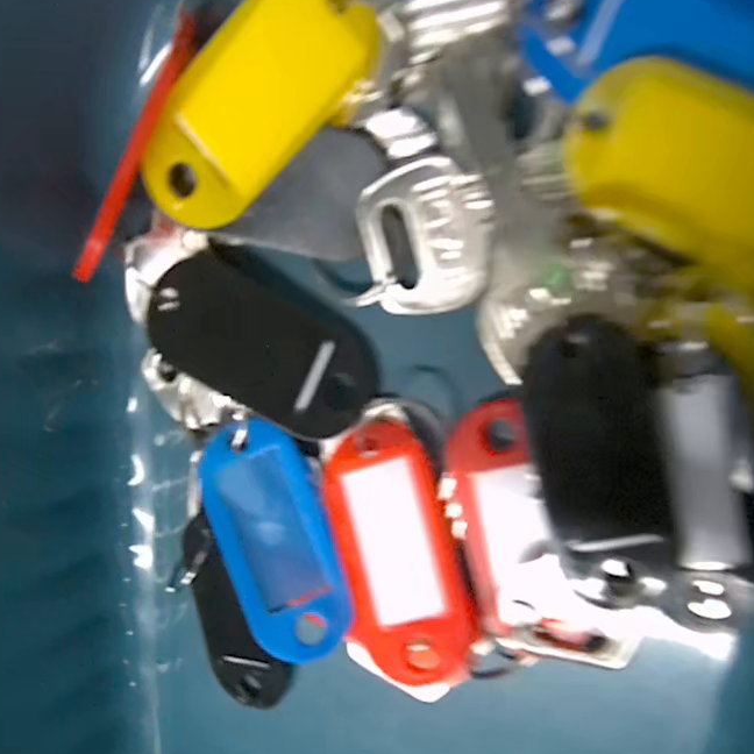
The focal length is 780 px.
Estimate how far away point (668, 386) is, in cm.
11.2
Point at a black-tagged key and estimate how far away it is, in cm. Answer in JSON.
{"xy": [237, 329], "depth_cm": 14.1}
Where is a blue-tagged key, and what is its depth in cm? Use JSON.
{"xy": [625, 0], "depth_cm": 9.9}
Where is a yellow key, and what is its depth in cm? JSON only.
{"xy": [710, 170], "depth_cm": 10.2}
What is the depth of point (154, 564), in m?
0.182
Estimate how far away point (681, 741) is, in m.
0.149
